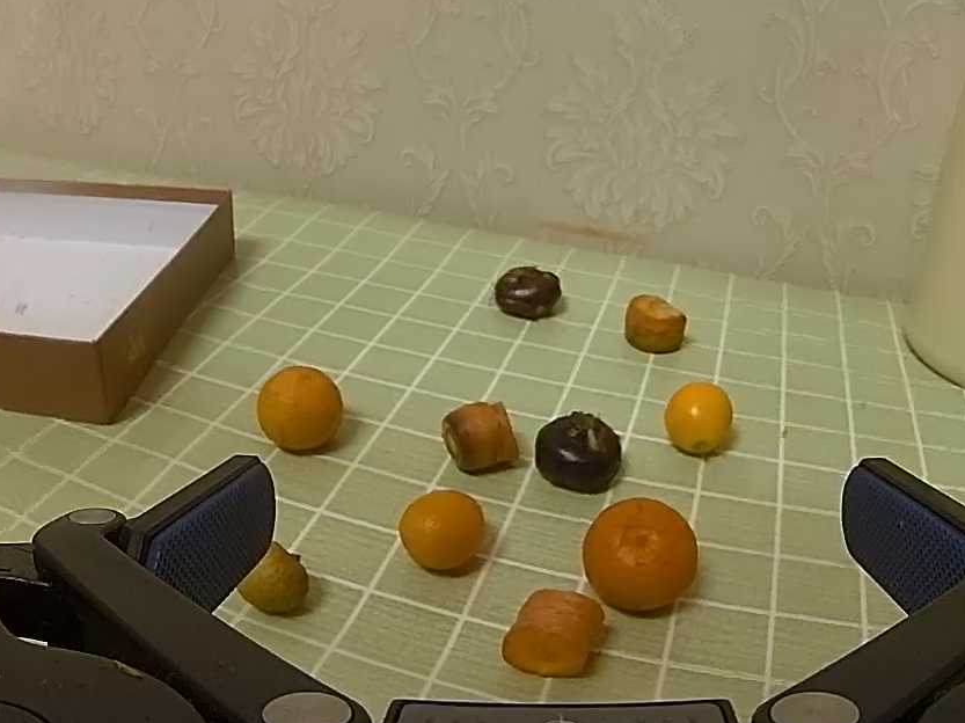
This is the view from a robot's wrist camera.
[request] From the empty brown box at 123,355 to the small yellow-orange fruit at 699,418: what is the 3D move in camera-relative left/right, up/down and forward/back? I need it in mm.
[reply] right by 282, down by 27, forward by 11
[request] Can you tell me if the small yellow-orange fruit at 699,418 is too wide for a gripper that opens to 80 mm? Answer yes or no.
[reply] No.
